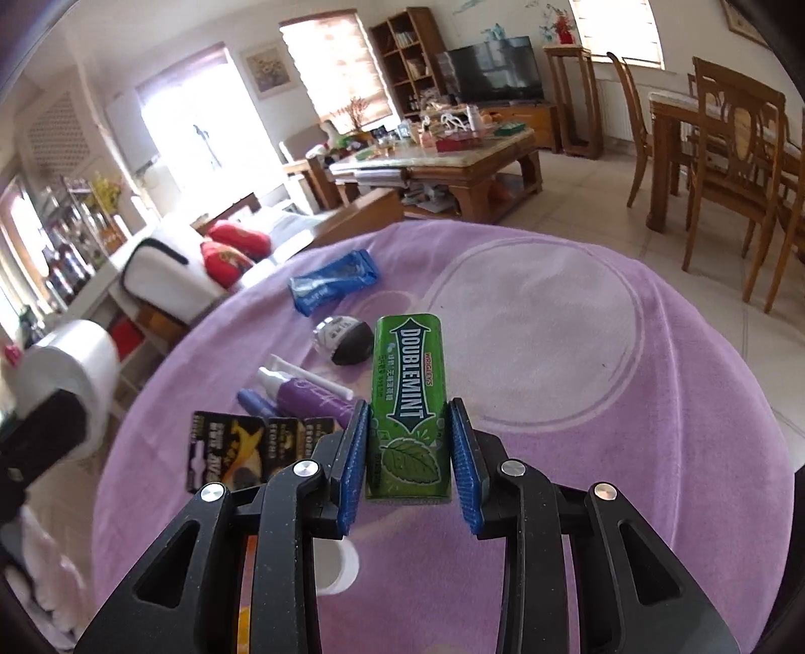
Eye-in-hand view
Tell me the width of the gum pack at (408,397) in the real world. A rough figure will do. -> 3 centimeters.
